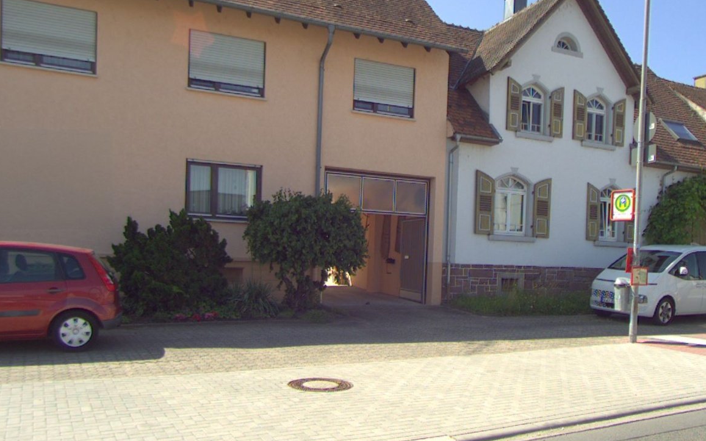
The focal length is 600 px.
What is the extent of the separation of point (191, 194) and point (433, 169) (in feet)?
20.8

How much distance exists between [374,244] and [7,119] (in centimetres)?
1103

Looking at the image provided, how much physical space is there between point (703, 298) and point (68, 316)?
14.9 meters

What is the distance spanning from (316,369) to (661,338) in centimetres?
739

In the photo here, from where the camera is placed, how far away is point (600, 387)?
7.10 meters

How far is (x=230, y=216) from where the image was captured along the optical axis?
1452cm

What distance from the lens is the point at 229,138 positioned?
14.4 meters

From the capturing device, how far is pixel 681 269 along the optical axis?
1469 cm

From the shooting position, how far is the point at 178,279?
12169 millimetres

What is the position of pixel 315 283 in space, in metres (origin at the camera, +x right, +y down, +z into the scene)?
(-0.84, 1.37, 13.41)

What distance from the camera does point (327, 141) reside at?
50.2ft

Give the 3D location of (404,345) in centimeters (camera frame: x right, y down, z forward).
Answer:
(86, 203, 995)

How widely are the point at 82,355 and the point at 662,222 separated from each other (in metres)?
17.3

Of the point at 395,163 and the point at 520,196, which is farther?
the point at 520,196

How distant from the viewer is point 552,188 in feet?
59.1

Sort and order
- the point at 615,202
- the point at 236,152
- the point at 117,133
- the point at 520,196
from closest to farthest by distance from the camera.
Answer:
the point at 615,202
the point at 117,133
the point at 236,152
the point at 520,196

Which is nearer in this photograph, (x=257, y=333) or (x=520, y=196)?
(x=257, y=333)

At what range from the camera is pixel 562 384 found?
7.24m

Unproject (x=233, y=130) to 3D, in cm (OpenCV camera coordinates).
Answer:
(-280, -200, 1448)

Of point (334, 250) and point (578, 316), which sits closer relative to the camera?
point (334, 250)

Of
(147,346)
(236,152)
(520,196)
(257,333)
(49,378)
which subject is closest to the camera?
(49,378)

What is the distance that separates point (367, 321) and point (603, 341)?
15.5ft

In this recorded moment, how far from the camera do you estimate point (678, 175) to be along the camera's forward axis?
20025 mm
